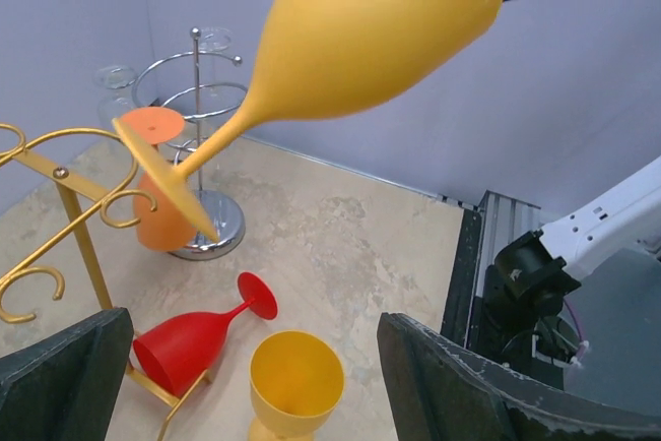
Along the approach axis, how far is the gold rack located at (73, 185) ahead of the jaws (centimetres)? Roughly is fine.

13 cm

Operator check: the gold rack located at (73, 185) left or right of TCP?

Left

